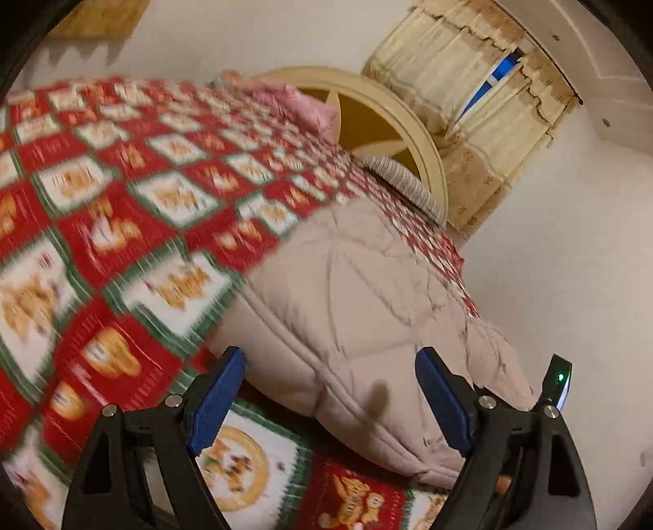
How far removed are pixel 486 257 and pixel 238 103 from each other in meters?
2.124

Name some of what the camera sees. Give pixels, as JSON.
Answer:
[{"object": "comforter", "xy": [347, 326]}, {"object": "red patchwork bedspread", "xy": [102, 212]}, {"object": "small green light", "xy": [560, 377]}]

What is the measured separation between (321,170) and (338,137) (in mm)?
1046

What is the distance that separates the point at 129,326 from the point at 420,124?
1874 millimetres

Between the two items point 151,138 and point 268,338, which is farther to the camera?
point 151,138

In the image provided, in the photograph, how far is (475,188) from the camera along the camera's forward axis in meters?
1.579

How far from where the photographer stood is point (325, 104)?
1.395 meters

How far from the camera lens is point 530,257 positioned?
154.0 cm

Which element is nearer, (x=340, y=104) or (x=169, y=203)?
(x=169, y=203)

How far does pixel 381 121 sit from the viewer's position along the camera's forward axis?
1.459 metres

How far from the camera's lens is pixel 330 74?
1322mm

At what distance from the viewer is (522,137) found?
1247mm

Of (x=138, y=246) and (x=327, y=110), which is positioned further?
(x=327, y=110)

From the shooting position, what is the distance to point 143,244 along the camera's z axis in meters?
0.179

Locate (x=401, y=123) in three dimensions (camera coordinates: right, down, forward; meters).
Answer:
(0.500, -1.080, 1.444)

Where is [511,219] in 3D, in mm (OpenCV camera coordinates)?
(1524, -498, 1653)

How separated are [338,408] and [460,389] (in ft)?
0.220

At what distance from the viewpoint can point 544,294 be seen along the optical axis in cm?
127.5
